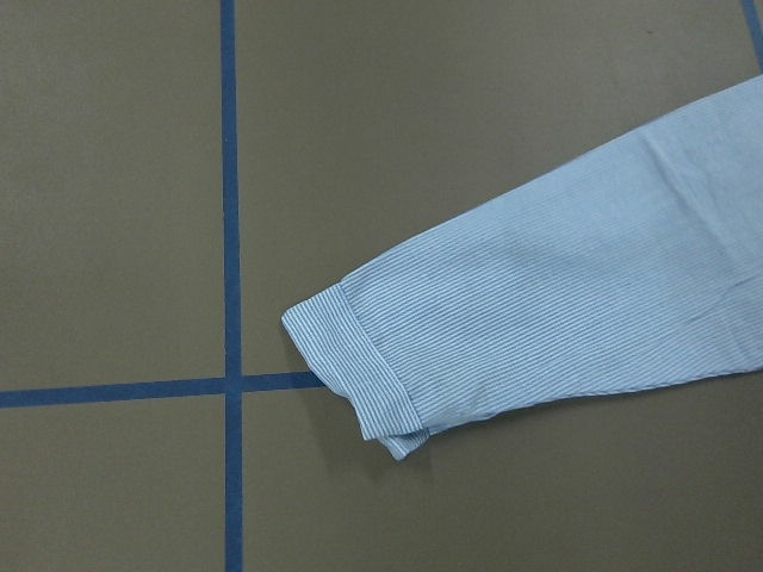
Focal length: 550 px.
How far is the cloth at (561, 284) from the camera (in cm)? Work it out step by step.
Actual size ≈ 14.9 cm
Opposite edges: (517, 188), (612, 394)
Size in pixels = sqrt((612 - 517)^2 + (394 - 188)^2) = 227 px
Depth = focal length * actual size / size in pixels = 550 * 14.9 / 227 = 36.1 cm
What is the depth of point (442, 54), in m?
0.403
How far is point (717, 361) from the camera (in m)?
0.364
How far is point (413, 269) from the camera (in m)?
0.365
